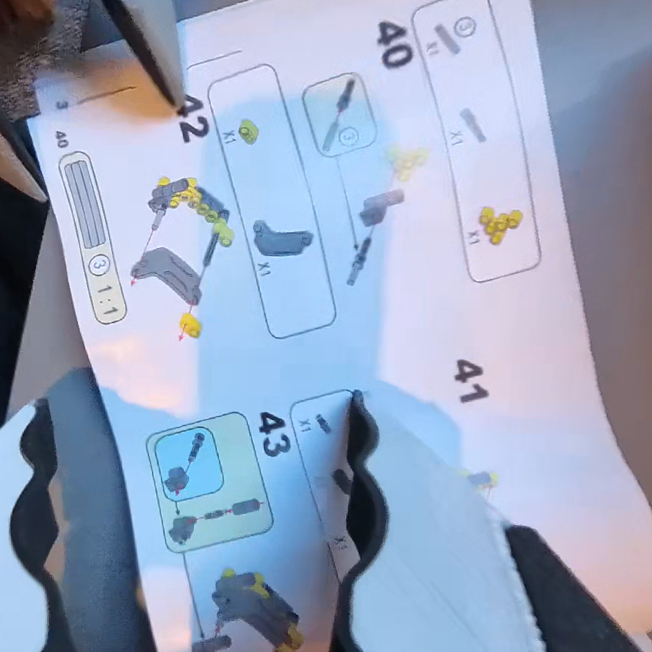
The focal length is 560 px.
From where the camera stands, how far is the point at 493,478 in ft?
0.452

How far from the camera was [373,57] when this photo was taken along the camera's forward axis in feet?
0.547

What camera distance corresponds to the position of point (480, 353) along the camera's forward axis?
14.7cm

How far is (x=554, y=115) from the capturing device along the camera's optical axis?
17.4 centimetres

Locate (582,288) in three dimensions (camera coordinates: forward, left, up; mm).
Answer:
(168, -64, 6)

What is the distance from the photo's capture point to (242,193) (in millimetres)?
155

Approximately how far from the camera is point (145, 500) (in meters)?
0.141

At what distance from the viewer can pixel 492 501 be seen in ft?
0.447

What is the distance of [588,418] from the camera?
0.502 ft

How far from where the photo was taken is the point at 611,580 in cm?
14.0
